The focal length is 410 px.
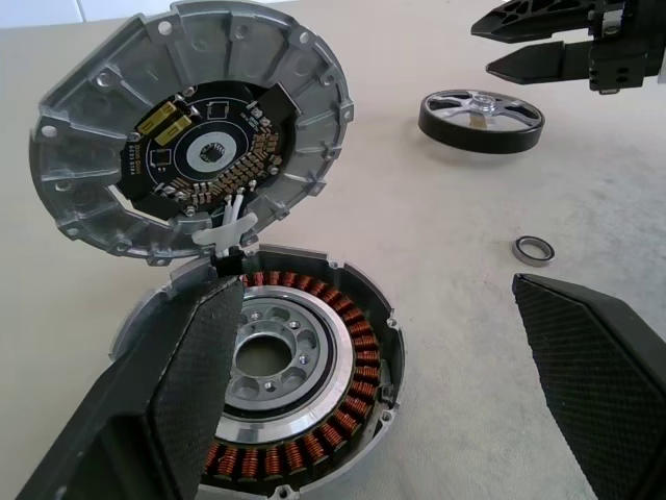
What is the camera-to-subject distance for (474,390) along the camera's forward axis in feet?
0.48

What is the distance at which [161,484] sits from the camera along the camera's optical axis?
0.06 metres

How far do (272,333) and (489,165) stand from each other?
0.20 meters

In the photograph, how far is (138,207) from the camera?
0.12 metres

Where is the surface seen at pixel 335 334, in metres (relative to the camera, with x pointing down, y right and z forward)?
(0.029, 0.003, 0.139)

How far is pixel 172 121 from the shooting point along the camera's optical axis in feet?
0.35

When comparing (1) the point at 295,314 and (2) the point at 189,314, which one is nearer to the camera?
(2) the point at 189,314

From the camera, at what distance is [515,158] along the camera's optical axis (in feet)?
0.90

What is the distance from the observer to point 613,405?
6.4 cm

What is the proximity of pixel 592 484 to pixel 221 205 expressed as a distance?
124 mm

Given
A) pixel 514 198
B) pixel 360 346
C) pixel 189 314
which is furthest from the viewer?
pixel 514 198

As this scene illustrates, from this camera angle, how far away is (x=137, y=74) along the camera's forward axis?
3.50 inches

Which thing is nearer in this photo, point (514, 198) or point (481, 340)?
point (481, 340)

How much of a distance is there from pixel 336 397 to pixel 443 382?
0.05 m

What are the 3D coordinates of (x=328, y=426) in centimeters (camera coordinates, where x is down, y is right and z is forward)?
(5.1, 0.0, 11.8)

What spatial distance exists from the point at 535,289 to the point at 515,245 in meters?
0.12

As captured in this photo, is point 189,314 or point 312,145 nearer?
point 189,314

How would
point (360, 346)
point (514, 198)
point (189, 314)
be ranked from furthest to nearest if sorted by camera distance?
point (514, 198), point (360, 346), point (189, 314)

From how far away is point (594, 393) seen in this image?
6.9 centimetres

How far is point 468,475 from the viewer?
123 mm

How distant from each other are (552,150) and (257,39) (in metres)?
0.26

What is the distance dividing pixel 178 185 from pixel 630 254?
217 millimetres

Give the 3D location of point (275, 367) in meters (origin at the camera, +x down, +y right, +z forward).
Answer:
(0.039, -0.017, 0.137)
